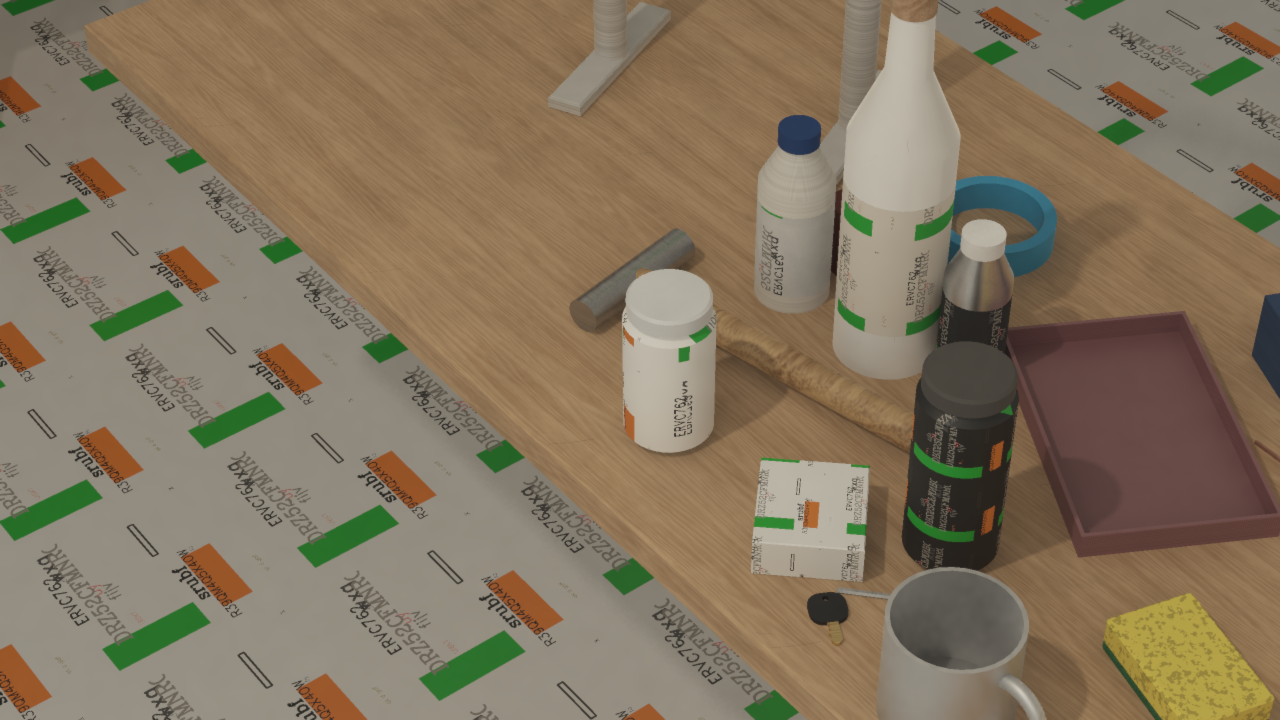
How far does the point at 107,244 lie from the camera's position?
313.1cm

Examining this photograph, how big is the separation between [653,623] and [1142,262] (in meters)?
0.992

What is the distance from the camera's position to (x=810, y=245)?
5.547 feet

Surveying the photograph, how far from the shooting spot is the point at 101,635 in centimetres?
261.2

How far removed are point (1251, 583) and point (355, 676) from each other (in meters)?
1.270

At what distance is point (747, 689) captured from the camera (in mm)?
2550

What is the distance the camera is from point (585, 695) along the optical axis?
2.545m

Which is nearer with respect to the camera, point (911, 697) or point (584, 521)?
point (911, 697)

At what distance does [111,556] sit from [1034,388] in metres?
1.377

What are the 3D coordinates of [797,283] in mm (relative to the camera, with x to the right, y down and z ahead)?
(114, -55, 1712)

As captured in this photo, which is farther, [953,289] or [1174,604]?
[953,289]

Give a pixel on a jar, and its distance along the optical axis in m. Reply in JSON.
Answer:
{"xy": [669, 360], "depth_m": 1.557}

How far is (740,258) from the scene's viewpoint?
177.9 centimetres

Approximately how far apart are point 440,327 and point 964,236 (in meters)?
0.388

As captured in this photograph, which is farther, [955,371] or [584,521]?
[584,521]

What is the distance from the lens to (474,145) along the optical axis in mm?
1888

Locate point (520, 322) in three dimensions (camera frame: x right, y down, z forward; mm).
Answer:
(-87, -27, 1724)

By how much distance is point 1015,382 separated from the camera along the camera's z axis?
144.5cm

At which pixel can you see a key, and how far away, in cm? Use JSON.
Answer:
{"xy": [829, 613], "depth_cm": 150.4}
